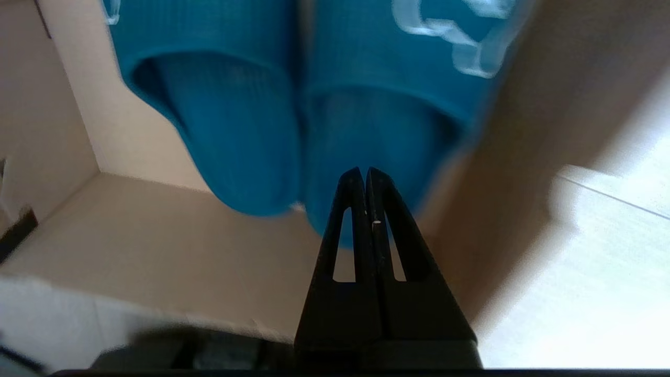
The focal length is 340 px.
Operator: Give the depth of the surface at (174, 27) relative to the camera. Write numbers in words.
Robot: fifteen centimetres
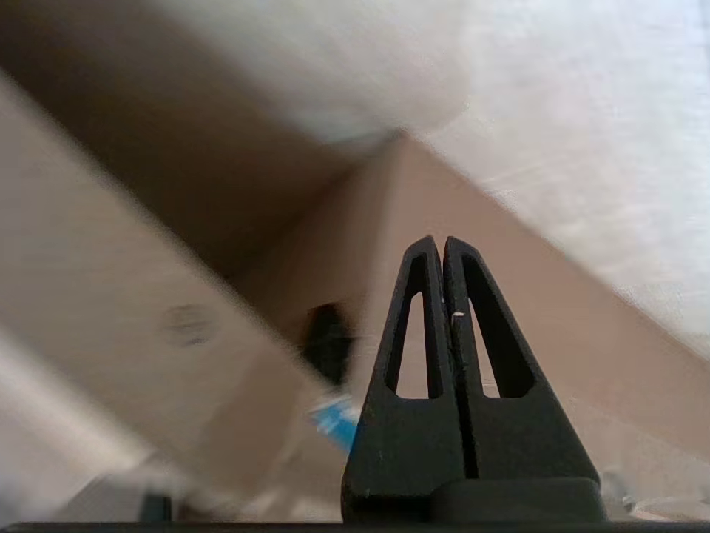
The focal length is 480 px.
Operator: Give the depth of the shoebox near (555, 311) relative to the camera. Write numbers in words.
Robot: twenty-two centimetres
